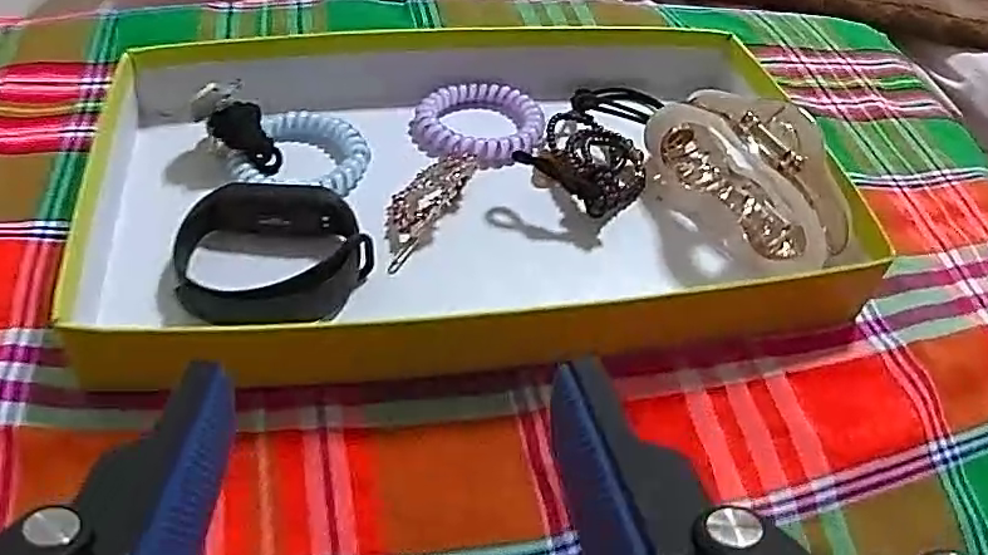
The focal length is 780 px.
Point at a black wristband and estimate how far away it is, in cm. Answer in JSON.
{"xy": [249, 206], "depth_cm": 27.0}
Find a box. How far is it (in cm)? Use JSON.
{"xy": [514, 280], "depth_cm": 26.2}
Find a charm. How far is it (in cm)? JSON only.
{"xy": [431, 195], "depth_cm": 29.1}
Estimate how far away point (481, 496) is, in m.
0.204
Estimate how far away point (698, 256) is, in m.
0.272
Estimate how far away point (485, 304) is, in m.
0.254
